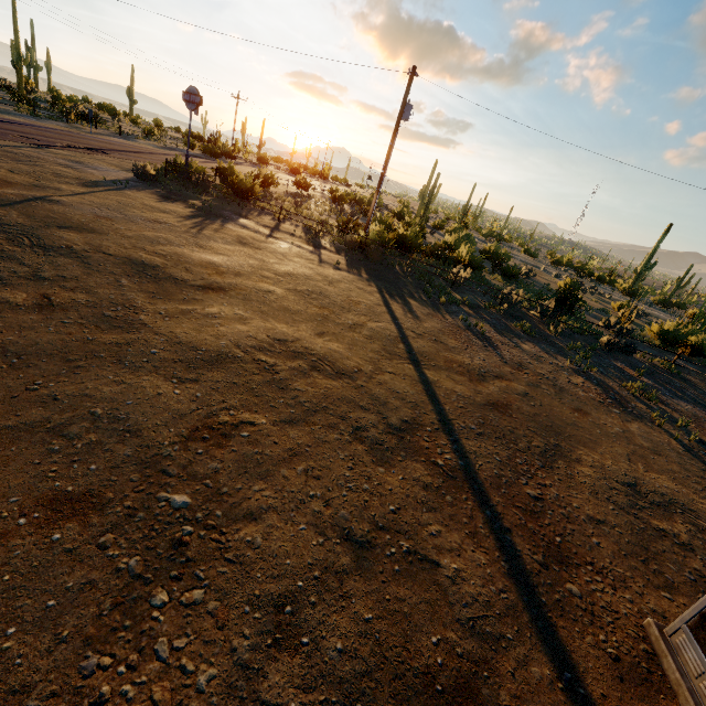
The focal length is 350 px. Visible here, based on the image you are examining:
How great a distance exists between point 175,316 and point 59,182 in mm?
10271

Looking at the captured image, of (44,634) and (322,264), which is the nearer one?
(44,634)

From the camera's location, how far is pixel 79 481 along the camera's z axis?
3523mm

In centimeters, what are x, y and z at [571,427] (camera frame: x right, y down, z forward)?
(498, 169, 803)

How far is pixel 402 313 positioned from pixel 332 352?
15.2ft

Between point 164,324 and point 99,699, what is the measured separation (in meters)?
5.35

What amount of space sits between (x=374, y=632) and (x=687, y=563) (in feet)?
16.9

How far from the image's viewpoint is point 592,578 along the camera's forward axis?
4.35 metres

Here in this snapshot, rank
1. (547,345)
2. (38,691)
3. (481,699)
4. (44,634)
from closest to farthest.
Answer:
(38,691) → (44,634) → (481,699) → (547,345)

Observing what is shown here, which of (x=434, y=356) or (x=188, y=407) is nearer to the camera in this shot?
(x=188, y=407)

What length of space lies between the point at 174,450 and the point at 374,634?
2.85 m

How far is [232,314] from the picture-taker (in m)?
7.68

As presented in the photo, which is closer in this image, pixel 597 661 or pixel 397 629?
pixel 397 629

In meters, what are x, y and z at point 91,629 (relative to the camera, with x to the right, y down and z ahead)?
(-1.93, 2.03, 2.60)

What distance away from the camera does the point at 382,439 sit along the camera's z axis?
217 inches

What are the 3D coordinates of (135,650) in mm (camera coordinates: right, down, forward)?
(-1589, 2168, 2574)

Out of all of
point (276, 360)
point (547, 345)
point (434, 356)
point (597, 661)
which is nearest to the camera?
point (597, 661)

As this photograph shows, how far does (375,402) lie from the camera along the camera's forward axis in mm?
6367

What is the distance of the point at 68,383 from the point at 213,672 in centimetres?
389

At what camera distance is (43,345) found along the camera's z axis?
508 centimetres

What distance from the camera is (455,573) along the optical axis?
3.84m

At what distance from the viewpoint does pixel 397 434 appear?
227 inches

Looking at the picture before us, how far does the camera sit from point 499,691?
302cm
